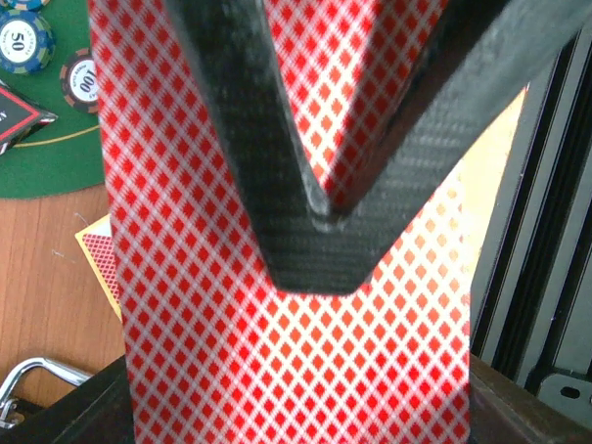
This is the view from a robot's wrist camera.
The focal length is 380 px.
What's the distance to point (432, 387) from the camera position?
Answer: Point (432, 387) sits about 6.9 cm away.
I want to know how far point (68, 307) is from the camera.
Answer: I'd estimate 26.8 cm.
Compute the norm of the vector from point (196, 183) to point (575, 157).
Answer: Approximately 25.4 cm.
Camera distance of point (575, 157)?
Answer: Roughly 23.3 cm.
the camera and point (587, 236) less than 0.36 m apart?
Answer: Yes.
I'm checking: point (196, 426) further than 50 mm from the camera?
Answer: Yes.
